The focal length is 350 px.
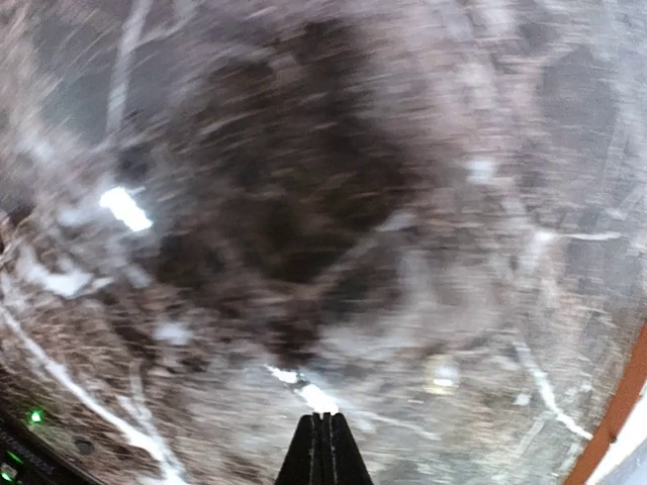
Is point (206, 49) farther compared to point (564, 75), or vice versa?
point (564, 75)

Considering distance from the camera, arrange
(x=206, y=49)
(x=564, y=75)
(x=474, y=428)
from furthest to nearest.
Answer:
(x=474, y=428) > (x=564, y=75) > (x=206, y=49)

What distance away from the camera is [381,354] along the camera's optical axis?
11.1 centimetres

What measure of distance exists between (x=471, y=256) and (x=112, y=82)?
0.12m

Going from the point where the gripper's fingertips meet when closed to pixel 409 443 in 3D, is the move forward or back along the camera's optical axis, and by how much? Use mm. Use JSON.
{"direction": "forward", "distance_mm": 40}

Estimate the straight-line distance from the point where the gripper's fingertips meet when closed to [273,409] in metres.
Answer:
0.03

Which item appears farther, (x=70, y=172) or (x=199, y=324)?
(x=199, y=324)

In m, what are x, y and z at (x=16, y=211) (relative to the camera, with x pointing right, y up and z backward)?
(-0.085, 0.009, -0.073)

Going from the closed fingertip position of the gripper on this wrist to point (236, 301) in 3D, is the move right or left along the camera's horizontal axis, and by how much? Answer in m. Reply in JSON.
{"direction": "left", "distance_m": 0.025}

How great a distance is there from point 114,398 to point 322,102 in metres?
0.11

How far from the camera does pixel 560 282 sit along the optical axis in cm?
12.3

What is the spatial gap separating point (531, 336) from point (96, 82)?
0.594 ft

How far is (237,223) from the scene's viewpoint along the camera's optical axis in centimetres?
8.8

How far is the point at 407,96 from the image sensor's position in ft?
0.28

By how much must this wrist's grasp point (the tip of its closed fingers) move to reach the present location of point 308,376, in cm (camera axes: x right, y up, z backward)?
(-0.5, 1.1, -1.6)

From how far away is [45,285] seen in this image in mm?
81

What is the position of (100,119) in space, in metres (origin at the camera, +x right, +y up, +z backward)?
(-0.054, 0.031, -0.072)

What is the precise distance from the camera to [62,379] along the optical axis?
0.09 metres

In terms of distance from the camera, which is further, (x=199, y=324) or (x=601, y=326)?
(x=601, y=326)

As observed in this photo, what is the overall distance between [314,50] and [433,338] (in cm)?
9.9

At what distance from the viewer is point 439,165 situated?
0.10 meters

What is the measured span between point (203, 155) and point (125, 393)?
3.23 inches

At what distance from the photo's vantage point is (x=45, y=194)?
7.4 centimetres

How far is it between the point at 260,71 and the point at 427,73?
0.05m

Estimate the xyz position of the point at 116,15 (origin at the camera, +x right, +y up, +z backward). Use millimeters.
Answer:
(-50, 58, -65)

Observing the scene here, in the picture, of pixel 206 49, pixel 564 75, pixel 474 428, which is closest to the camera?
pixel 206 49

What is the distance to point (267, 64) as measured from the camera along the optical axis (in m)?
0.08
